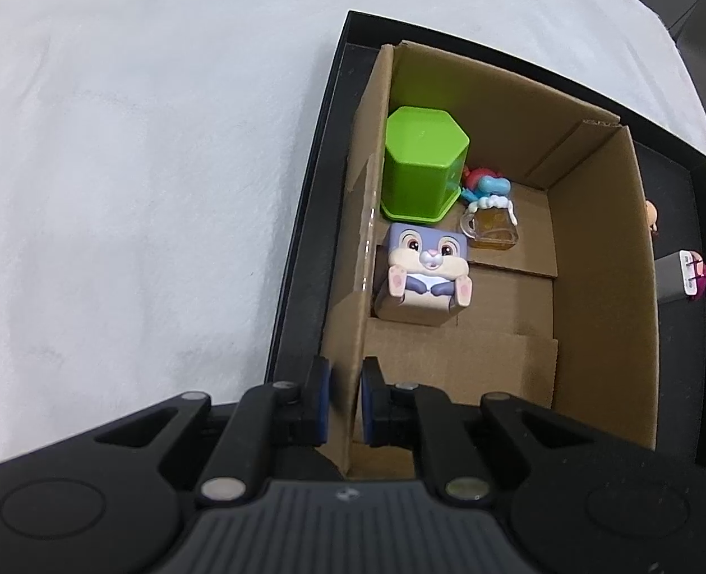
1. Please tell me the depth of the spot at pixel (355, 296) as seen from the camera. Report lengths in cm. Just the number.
14.5
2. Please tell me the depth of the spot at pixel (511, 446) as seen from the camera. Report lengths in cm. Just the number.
7.3
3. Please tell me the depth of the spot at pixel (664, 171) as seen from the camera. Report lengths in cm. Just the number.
33.8
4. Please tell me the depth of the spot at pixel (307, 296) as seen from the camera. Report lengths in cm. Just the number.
24.4
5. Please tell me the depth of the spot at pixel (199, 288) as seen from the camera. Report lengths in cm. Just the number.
23.4
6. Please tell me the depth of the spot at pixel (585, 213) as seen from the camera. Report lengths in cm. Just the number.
23.5
